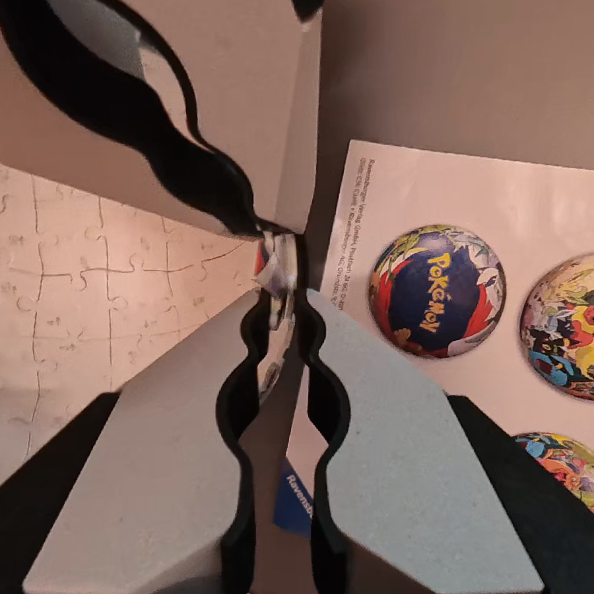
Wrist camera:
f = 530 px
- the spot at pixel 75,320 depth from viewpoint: 19.7 centimeters
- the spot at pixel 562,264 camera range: 16.9 centimeters
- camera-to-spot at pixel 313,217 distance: 19.8 centimeters
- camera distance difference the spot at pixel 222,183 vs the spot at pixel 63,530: 4.8 centimeters
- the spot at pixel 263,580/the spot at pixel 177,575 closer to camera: the spot at pixel 177,575
